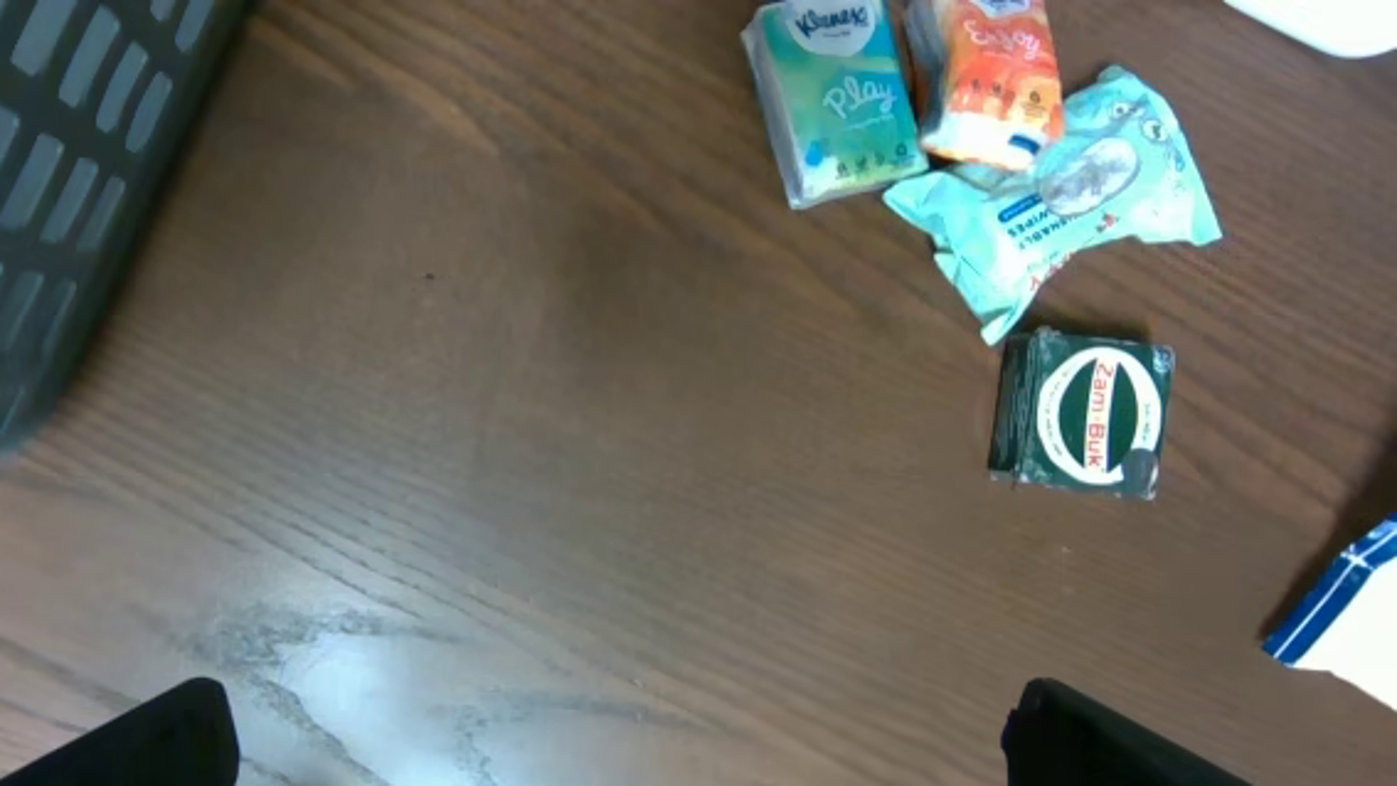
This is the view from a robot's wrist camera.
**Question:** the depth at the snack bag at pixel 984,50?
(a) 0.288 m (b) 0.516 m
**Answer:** a

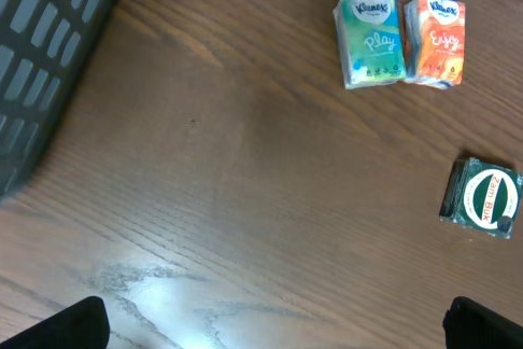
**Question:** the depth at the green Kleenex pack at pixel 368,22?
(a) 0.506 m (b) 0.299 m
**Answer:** b

